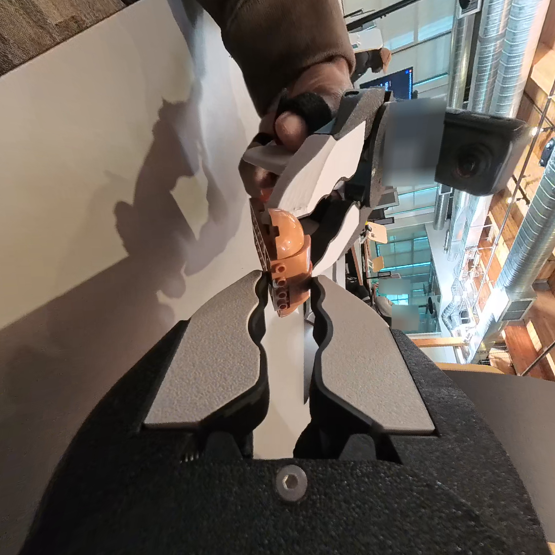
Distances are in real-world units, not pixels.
Point (433, 4) from point (350, 251), distance? Reply in plain English. About 5572 millimeters.
Work out how far point (47, 257) is from the camera's viewpoint. Reply in plain English. 119 millimeters.
Is point (400, 399) or is point (147, 323) the farther one from the camera? Reply in plain English. Point (147, 323) is deeper.
How far does point (507, 58) lie from the point of view of this shot? Reply in plain English. Point (507, 58) sits about 3614 millimeters away.
If I'm looking through this camera, how far away is point (286, 265)? Reply in plain English. Depth: 124 millimeters.
Where along the depth axis is point (350, 251), counting from the camera? Reply in plain English. Estimated at 2826 millimeters.
